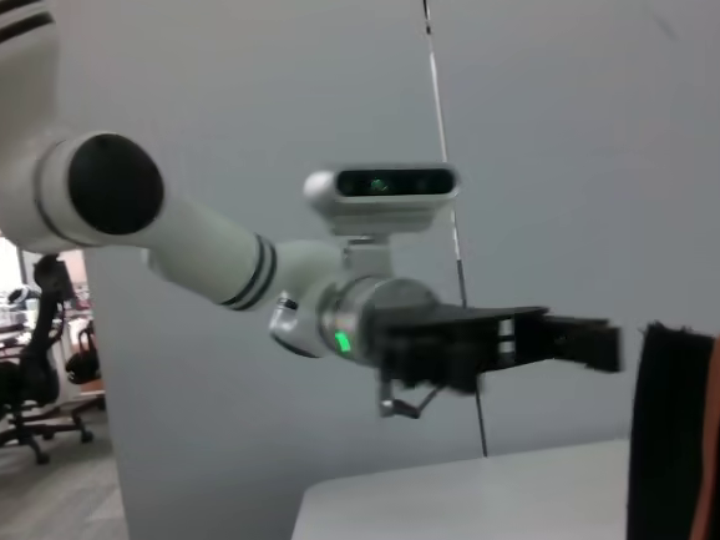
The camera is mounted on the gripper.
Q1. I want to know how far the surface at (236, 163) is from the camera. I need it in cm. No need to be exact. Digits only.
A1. 78

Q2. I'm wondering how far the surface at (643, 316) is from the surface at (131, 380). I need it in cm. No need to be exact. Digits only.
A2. 54

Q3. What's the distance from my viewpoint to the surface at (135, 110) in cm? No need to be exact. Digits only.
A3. 77

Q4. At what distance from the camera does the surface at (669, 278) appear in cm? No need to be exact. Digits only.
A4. 78

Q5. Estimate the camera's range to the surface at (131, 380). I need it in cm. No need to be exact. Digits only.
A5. 80

